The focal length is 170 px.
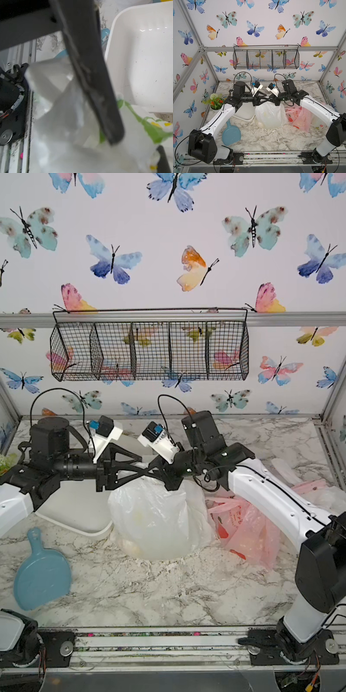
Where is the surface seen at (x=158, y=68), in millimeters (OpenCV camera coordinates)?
(162, -37, 363)

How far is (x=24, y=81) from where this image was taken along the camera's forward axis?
53.8 cm

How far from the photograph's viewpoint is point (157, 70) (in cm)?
36.2

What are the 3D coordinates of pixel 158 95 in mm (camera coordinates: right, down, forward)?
(150, 20, 340)

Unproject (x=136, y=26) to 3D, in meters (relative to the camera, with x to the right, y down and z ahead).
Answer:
(0.126, -0.145, 0.414)

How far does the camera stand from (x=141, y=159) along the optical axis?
0.08 metres

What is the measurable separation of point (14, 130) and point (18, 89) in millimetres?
92

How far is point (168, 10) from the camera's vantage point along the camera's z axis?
353mm

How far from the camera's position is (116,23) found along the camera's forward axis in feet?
1.27

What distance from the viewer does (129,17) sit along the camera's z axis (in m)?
0.40

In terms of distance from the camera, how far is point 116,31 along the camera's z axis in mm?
387

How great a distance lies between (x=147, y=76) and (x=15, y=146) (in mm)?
328

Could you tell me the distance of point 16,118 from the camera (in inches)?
19.51

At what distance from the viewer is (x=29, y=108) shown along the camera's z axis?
50.1 centimetres
